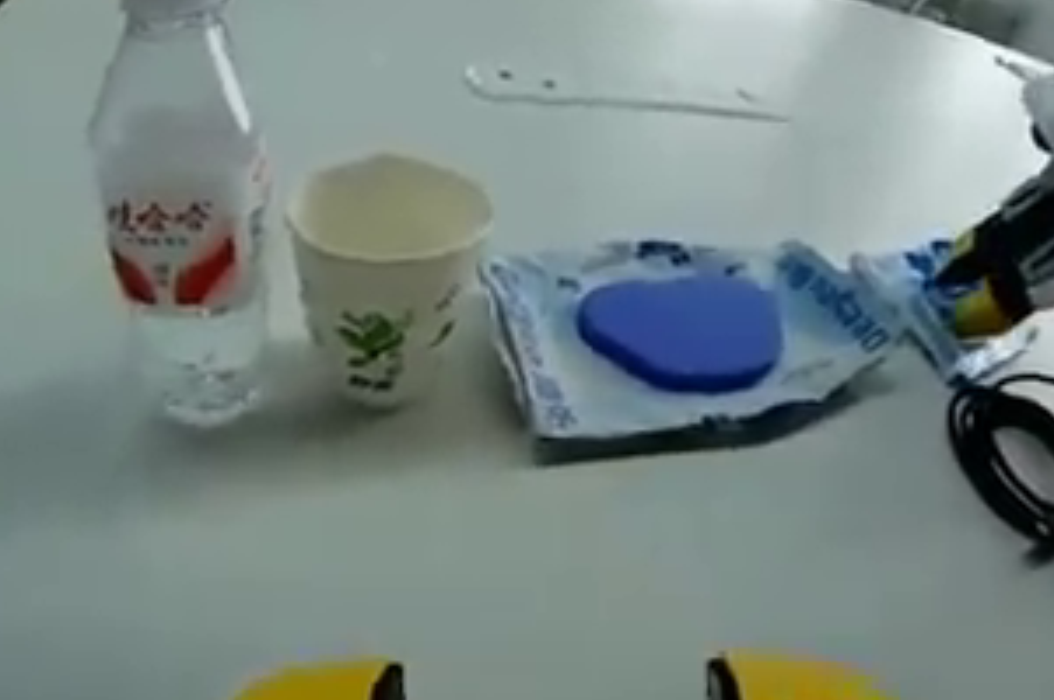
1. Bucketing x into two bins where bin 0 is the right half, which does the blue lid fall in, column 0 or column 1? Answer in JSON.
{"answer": "column 0"}
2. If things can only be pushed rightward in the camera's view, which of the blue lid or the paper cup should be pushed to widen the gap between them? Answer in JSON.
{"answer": "the blue lid"}
